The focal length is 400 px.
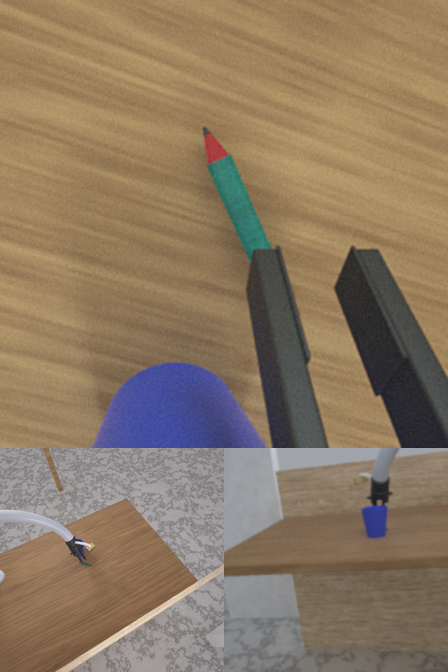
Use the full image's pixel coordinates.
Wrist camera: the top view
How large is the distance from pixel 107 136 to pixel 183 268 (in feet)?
0.212

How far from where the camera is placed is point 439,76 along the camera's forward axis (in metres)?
0.182

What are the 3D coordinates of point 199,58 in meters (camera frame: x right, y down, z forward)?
(-0.011, -0.068, 0.161)

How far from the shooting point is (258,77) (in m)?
0.167

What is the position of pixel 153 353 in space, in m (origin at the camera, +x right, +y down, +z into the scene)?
(-0.032, 0.058, 0.176)

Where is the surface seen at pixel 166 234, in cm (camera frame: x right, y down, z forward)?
(-2.6, 0.5, 16.9)

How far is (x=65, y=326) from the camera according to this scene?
6.55 inches

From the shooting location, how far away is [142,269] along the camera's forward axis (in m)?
0.169

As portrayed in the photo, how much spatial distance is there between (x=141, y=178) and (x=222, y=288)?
0.060 meters

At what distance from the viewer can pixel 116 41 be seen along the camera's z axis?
154mm

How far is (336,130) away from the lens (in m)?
0.177

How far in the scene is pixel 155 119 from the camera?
0.529 ft

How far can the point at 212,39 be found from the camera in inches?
6.35

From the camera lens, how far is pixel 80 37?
0.151 m
